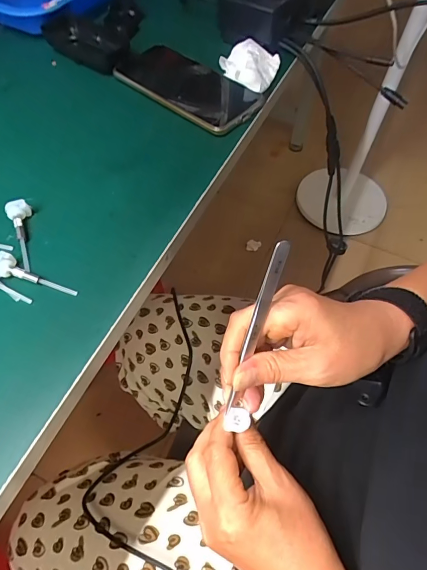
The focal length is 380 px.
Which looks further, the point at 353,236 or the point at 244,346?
the point at 353,236

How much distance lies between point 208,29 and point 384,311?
1.363 ft

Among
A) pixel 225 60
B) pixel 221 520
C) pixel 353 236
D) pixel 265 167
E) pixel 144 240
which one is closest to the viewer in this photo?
pixel 221 520

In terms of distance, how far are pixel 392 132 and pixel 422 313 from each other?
4.013ft

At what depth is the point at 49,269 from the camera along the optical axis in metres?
0.297

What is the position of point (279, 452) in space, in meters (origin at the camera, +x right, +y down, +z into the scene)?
(0.057, 0.143, 0.325)

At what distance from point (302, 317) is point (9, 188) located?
0.928ft

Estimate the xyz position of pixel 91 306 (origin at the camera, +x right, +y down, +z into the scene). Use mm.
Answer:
(-91, 16, 281)

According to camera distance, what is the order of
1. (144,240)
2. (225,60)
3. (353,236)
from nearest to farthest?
(144,240) < (225,60) < (353,236)

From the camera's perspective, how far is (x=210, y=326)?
52.1 centimetres

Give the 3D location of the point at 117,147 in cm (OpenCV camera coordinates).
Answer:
(-9.6, -13.7, 37.8)

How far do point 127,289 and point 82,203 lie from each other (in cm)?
10.4

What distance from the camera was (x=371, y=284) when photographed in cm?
49.0

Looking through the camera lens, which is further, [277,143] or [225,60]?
[277,143]

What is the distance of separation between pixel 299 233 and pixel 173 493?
3.068 ft

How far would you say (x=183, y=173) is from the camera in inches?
13.85

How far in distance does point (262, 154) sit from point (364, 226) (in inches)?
16.48

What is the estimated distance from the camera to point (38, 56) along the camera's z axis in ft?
1.495

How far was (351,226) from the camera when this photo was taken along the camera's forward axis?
115.4cm

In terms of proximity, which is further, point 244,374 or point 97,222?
point 97,222

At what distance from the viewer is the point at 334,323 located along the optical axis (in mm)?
248

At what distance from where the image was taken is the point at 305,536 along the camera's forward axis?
0.235m

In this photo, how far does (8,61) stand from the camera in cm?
44.8
